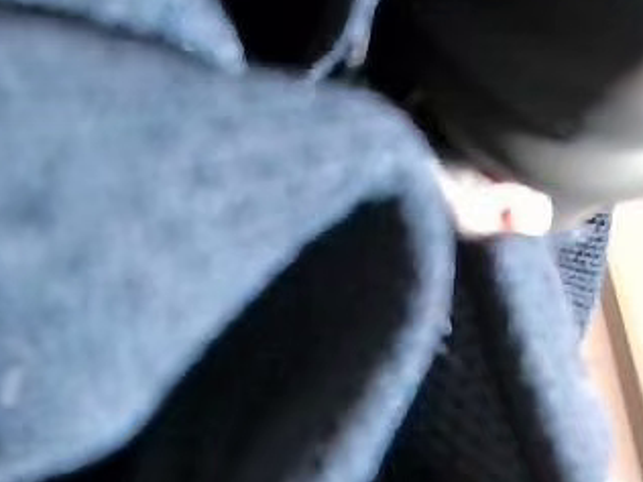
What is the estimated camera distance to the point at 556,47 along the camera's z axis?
0.235ft

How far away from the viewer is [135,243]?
48 millimetres

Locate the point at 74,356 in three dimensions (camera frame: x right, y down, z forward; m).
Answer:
(-0.019, 0.009, 0.046)

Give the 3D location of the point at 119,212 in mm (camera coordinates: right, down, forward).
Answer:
(-15, -2, 47)

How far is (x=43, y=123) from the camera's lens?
0.141ft

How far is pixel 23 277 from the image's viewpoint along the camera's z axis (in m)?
0.043

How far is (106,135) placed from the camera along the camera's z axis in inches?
1.80

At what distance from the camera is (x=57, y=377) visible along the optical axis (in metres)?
0.045

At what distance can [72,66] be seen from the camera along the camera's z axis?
4.5cm

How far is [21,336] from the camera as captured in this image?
0.044 m

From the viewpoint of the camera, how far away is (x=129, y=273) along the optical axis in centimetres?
4.8
